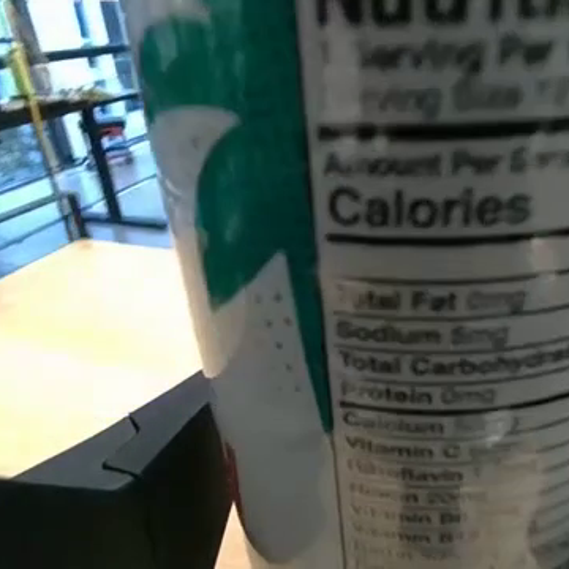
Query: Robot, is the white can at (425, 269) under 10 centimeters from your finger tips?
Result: Yep
